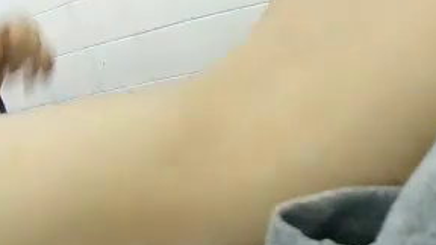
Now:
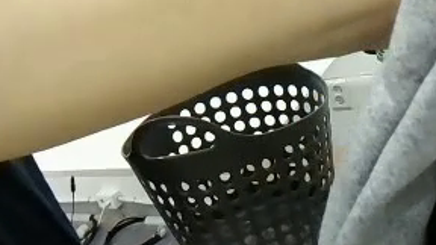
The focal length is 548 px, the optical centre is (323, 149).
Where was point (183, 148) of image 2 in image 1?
hidden
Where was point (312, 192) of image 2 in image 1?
out of view
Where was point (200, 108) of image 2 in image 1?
hidden
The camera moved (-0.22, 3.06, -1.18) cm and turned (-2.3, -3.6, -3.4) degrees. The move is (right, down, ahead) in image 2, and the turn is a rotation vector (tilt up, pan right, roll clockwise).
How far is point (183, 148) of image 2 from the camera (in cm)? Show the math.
In image 1: hidden, so can't triangulate
Depth by eye ≈ 68.4 cm
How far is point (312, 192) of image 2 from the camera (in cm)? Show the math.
In image 1: out of view, so can't triangulate
Depth by eye ≈ 60.1 cm
